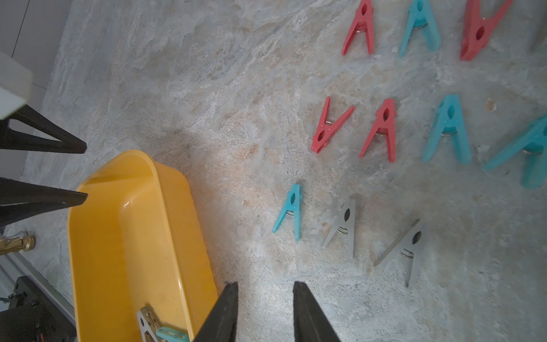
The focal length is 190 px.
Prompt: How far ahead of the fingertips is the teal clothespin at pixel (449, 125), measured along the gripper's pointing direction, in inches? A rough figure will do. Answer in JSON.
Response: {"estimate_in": 4}

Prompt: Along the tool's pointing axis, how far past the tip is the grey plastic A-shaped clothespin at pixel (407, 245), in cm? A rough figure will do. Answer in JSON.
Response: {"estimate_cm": 6}

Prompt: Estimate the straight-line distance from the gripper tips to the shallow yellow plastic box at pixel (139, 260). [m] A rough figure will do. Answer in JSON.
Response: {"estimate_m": 0.27}

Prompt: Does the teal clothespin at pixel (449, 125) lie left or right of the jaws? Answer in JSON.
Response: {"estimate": "right"}

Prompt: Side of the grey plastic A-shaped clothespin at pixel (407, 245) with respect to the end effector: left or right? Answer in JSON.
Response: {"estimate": "right"}

